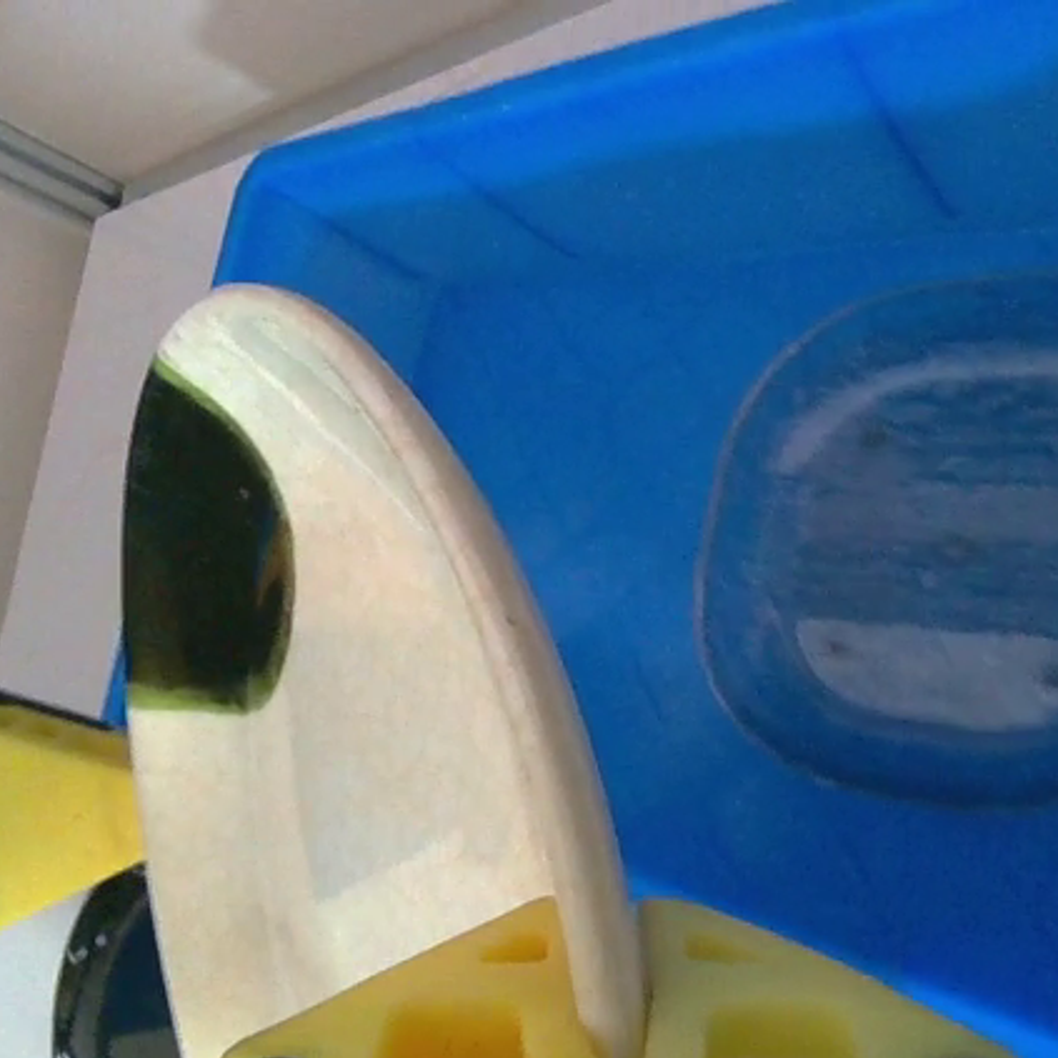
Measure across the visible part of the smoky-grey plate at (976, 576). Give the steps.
True span ≈ 14.8 cm
Edges: (921, 798), (1021, 273)
Span in the image = √((1021 − 921)² + (798 − 273)²) = 534 px
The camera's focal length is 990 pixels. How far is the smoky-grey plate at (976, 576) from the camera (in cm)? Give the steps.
Distance = focal length × true span ÷ span in the image = 990 × 14.8 ÷ 534 = 27.4 cm
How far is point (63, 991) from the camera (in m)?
0.493
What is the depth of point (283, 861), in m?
0.172
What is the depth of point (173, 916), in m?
0.180
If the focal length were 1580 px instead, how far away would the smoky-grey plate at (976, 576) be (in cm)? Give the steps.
Distance = focal length × true span ÷ span in the image = 1580 × 14.8 ÷ 534 = 43.8 cm
